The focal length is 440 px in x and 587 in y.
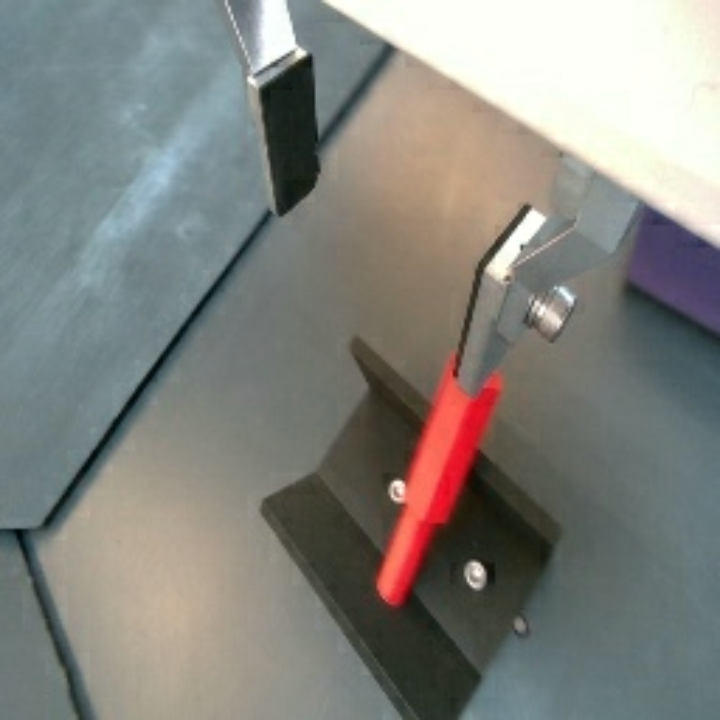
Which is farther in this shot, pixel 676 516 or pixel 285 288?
pixel 285 288

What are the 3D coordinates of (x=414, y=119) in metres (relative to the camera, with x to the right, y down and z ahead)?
(0.049, -0.140, 0.340)

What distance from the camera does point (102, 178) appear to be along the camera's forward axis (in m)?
0.317

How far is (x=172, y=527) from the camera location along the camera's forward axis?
0.951 ft

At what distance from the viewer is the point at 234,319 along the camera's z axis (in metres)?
0.331

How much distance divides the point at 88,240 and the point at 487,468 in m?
0.297

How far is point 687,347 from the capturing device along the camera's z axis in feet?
0.748

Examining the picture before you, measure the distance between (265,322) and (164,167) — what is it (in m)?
0.117

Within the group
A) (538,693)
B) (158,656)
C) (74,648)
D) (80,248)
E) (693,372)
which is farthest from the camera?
(80,248)

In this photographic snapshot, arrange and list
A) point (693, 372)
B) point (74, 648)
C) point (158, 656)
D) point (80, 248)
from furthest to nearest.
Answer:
point (80, 248) → point (74, 648) → point (158, 656) → point (693, 372)

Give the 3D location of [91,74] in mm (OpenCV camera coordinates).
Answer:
(-188, -154, 313)

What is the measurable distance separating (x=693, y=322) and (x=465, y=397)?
15.2cm

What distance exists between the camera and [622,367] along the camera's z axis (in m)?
0.235

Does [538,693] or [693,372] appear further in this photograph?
[693,372]

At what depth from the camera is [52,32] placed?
0.306 meters

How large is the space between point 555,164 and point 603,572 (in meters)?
0.192

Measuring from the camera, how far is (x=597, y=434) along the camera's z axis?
22.8cm

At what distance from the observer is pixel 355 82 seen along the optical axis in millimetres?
364

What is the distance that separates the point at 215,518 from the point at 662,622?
0.244 meters

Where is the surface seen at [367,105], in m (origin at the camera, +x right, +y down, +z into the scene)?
(0.012, -0.157, 0.361)

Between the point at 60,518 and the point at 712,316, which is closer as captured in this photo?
the point at 712,316

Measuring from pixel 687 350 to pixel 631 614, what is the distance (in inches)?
4.21

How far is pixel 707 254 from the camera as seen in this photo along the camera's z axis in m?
0.197
